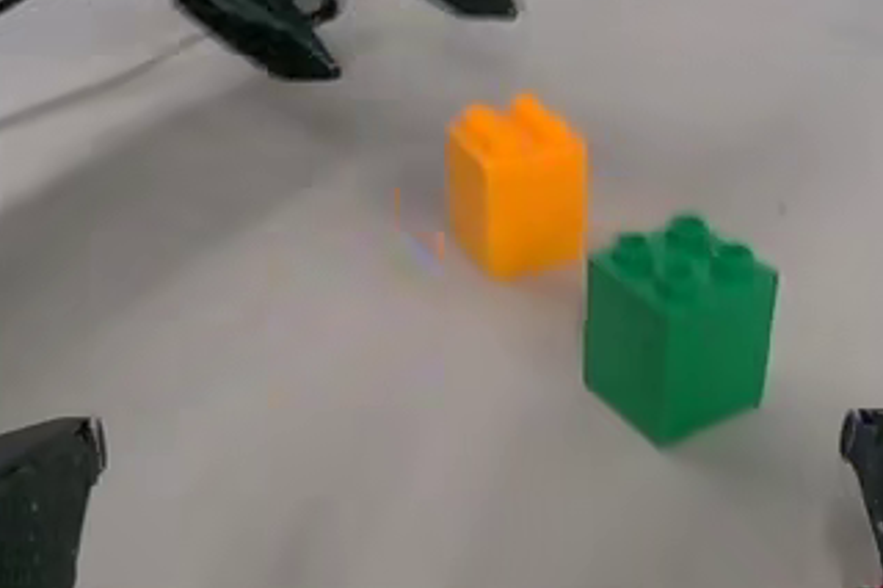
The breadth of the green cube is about 4 centimetres.
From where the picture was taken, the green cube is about 24 centimetres away.
